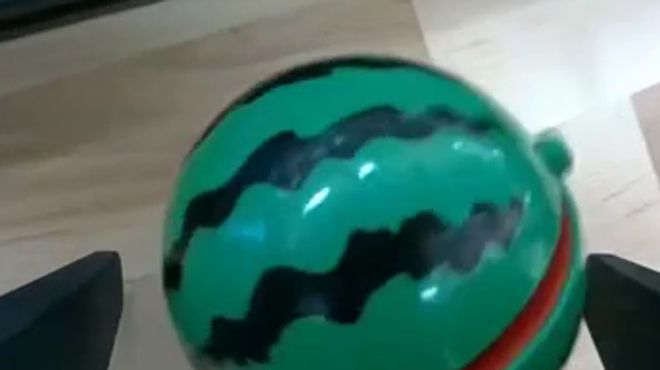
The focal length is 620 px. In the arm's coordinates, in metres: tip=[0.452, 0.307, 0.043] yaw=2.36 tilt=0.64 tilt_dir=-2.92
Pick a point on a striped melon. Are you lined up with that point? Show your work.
Striped melon: at (371, 261)
Spot straight below the gripper: (356, 279)
Gap right in the image ≈ -0.013 m, after correcting for the viewing angle (in raw pixels, the point is right of the landing spot)
Gap up in the image ≈ 0.003 m
Image right, in the arm's axes = (cos(yaw), sin(yaw)) = (cos(2.36), sin(2.36)) = (-0.710, 0.704)
Image up, in the arm's axes = (-sin(yaw), cos(yaw)) = (-0.704, -0.710)
Move = gap right × image right + gap up × image up = -0.013 × (-0.710, 0.704) + 0.003 × (-0.704, -0.710) = (0.007, -0.011) m
Target = tip + move = (0.452, 0.307) + (0.007, -0.011) = (0.459, 0.296) m
Length of the move = √(0.007² + (-0.011)²) = 0.013 m
Lined up (within 0.02 m)? 0.013 < 0.02, so yes
